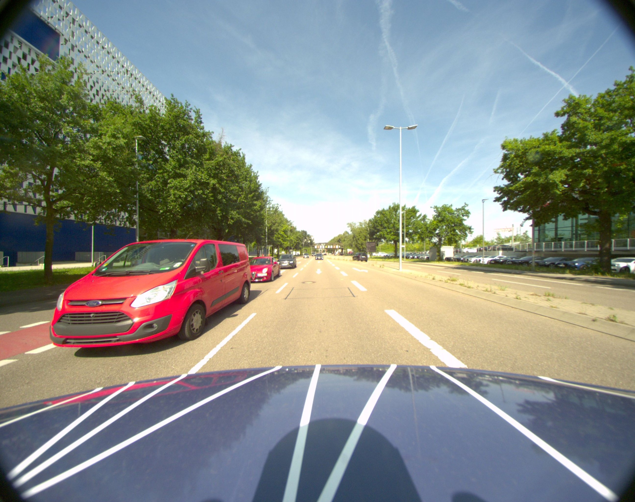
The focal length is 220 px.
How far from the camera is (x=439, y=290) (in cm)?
897

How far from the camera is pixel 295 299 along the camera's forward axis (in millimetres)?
8218

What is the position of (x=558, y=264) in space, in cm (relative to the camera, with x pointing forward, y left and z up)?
(1969, -2120, -97)

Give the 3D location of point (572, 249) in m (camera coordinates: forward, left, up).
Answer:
(31.43, -35.76, 0.58)

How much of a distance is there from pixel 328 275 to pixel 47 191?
728 inches

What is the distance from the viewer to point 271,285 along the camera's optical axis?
11.7 m

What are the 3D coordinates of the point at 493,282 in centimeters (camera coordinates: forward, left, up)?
(1199, -941, -157)

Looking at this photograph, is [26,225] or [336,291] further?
[26,225]

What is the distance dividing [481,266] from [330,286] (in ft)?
71.4

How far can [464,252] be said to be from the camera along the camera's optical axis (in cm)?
5719

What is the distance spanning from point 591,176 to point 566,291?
7994 millimetres

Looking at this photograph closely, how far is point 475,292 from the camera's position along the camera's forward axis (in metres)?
7.58

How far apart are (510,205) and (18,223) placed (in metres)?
42.3

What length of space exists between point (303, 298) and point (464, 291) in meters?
5.72

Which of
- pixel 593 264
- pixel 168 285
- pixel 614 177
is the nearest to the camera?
pixel 168 285

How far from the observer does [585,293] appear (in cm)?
900

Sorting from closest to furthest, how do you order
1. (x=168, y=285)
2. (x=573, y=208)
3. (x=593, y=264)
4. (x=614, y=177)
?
(x=168, y=285), (x=614, y=177), (x=593, y=264), (x=573, y=208)

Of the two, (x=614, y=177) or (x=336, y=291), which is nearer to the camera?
(x=336, y=291)

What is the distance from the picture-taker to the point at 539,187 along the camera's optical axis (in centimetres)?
1499

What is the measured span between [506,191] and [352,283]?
14.3 m

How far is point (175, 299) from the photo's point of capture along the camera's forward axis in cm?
373

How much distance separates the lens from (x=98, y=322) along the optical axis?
3.12 metres

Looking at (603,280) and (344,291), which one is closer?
(344,291)
